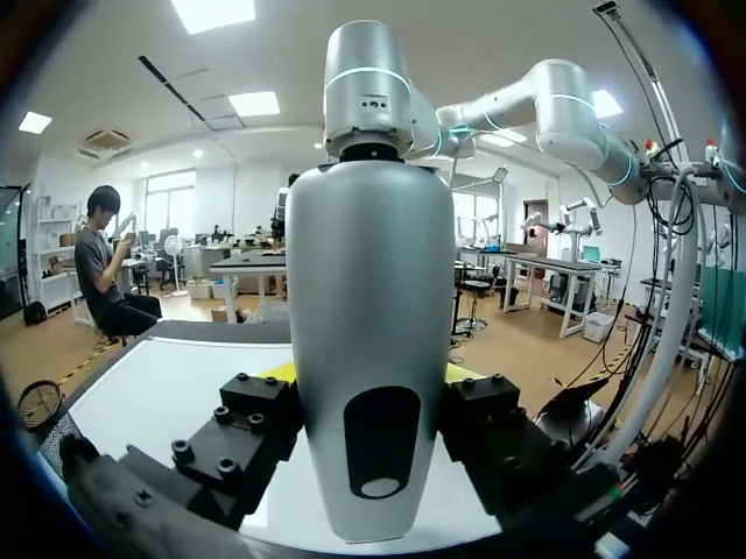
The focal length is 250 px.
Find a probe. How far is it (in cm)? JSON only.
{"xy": [371, 349], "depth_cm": 6.8}
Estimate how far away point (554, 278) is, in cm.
294.5
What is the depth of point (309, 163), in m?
4.555
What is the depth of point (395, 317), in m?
0.068
